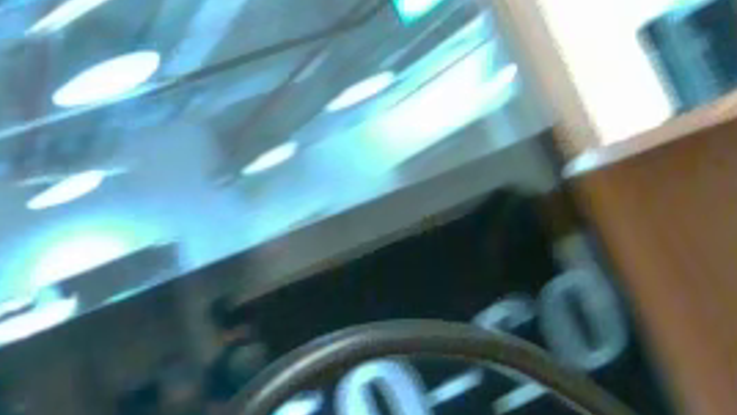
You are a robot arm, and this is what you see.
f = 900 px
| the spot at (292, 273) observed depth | 34.5 inches |
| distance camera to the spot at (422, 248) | 36.2 inches |
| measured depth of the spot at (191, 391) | 31.8 inches |
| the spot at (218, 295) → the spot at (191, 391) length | 3.8 inches |
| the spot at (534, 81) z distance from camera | 37.9 inches |
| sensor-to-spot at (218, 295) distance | 33.4 inches |
